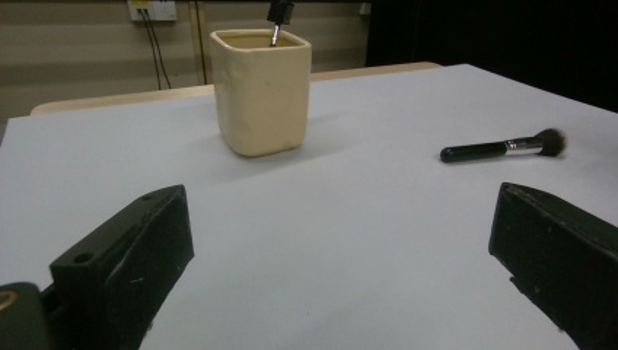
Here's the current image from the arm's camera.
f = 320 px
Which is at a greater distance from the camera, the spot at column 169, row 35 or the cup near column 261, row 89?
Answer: The spot at column 169, row 35
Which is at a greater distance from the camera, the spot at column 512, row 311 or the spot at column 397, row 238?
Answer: The spot at column 397, row 238
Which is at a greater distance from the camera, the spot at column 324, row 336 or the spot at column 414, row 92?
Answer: The spot at column 414, row 92
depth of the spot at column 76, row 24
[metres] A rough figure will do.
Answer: 1.12 metres
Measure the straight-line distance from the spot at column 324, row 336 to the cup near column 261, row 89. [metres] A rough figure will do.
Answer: 0.20 metres
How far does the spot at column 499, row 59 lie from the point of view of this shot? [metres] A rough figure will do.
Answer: 1.14 metres
